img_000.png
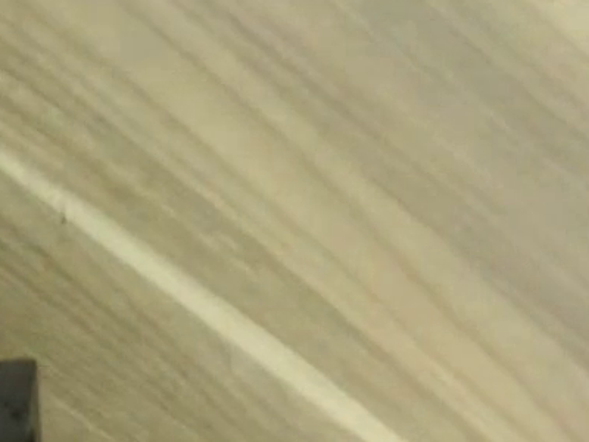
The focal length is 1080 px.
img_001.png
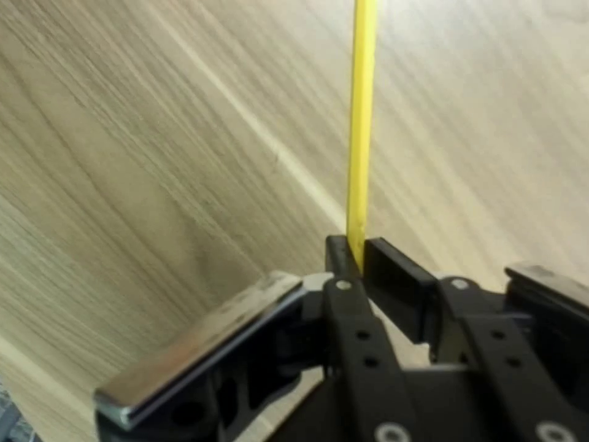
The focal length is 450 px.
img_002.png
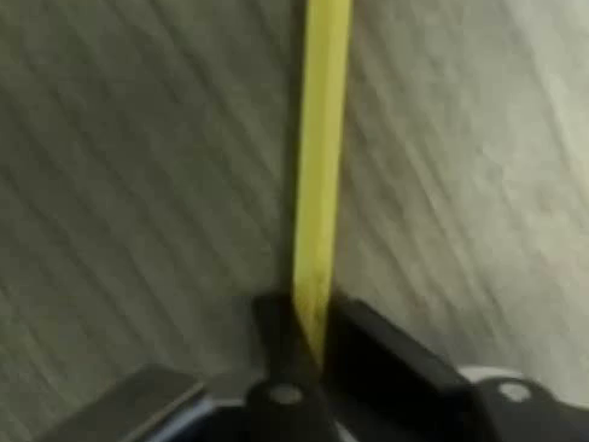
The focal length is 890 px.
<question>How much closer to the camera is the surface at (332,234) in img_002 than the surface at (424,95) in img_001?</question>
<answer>0.120 metres</answer>
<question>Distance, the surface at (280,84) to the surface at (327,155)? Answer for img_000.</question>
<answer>Approx. 0.034 metres</answer>
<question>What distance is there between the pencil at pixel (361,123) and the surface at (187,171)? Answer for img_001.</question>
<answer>Approx. 0.175 metres</answer>
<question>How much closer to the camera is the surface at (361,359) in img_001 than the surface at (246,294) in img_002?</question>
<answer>0.084 metres</answer>
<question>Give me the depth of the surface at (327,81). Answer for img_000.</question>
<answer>Approx. 0.405 metres</answer>
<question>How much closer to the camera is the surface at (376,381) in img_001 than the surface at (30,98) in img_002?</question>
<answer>0.073 metres</answer>
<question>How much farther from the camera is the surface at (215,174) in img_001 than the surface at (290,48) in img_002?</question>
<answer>0.146 metres</answer>
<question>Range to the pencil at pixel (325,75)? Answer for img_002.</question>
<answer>Approx. 0.152 metres</answer>
